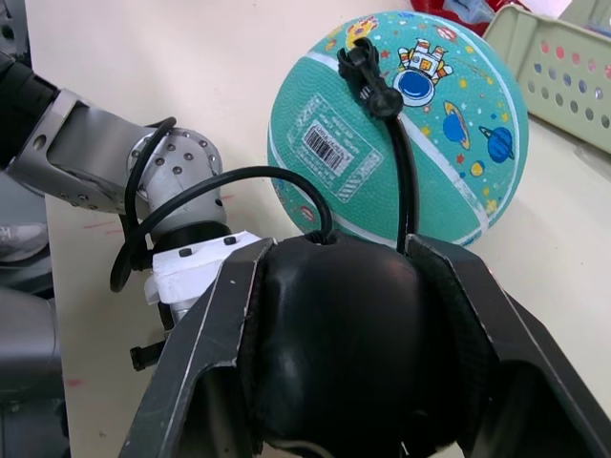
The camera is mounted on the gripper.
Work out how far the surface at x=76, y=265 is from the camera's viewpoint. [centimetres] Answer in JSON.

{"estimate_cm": 25.4}

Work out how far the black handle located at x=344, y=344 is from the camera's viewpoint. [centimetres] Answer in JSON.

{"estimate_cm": 6.6}

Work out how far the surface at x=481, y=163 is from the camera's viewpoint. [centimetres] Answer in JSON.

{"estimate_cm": 21.0}

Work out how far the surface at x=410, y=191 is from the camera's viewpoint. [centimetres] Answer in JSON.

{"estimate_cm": 15.9}

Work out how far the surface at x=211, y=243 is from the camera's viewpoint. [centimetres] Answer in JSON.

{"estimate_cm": 20.4}

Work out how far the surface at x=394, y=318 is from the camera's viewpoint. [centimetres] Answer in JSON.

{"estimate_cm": 6.8}

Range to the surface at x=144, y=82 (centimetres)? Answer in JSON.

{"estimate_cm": 41.2}

